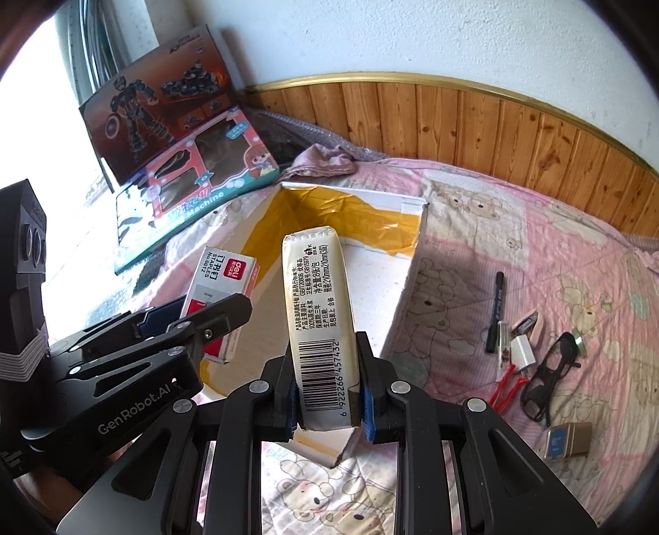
Prompt: I'd like to know the distance between the white charger at (523, 350) and the cream tissue pack at (319, 305).
A: 183 millimeters
B: 110 millimeters
C: 303 millimeters
Response: C

Prompt: What's the depth to the black pen at (496, 307)?
A: 92 millimeters
B: 296 millimeters
C: 531 millimeters
D: 165 millimeters
Response: B

Prompt: Which one is closer to the lens, the spot at (187, 297) or the cream tissue pack at (319, 305), in this image?
A: the spot at (187, 297)
B: the cream tissue pack at (319, 305)
Response: B

Prompt: Taking depth into account, what's the distance between the spot at (431, 157) and the black pen at (496, 307)?
A: 219 millimeters
B: 393 millimeters
C: 705 millimeters
D: 1266 millimeters
Response: B

Prompt: Which is nearest the camera out of the white charger at (523, 350) and the spot at (428, 406)?
A: the spot at (428, 406)
B: the white charger at (523, 350)
Response: A

